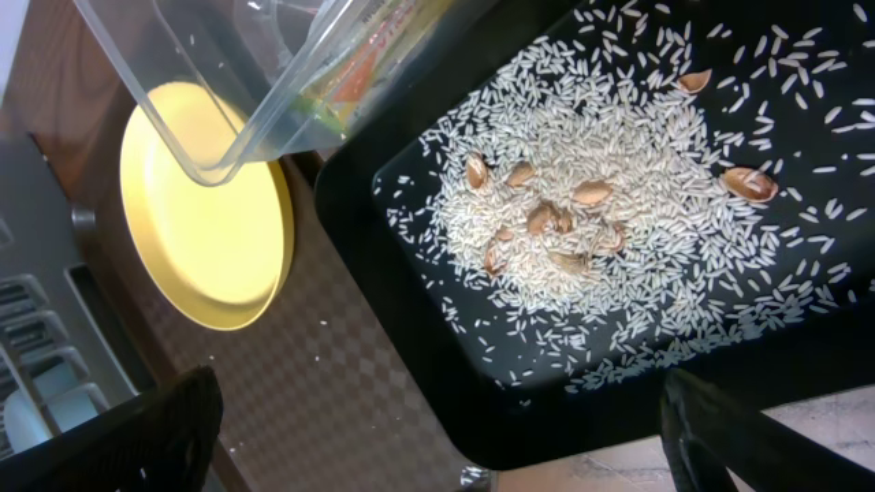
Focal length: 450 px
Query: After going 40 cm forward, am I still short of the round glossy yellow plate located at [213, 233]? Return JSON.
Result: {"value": false}
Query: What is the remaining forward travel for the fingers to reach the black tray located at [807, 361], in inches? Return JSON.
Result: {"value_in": 2.7}
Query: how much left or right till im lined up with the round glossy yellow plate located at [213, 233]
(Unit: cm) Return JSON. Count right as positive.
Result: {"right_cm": -17.6}
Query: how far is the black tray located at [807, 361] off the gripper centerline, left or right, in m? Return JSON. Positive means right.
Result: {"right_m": 0.149}
